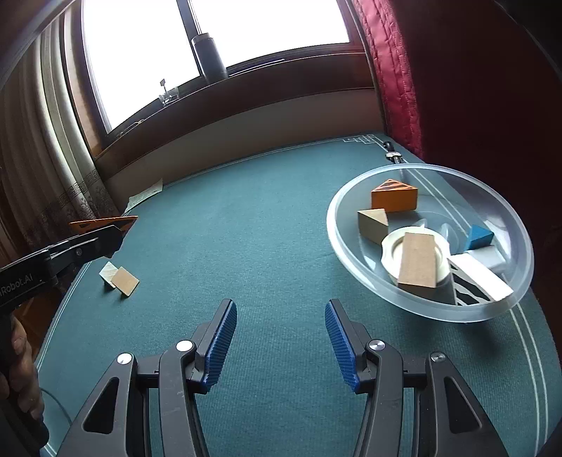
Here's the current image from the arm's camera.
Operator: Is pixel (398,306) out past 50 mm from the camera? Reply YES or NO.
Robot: YES
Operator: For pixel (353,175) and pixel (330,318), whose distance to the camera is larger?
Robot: Pixel (353,175)
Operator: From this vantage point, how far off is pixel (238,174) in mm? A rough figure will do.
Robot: Around 453 mm
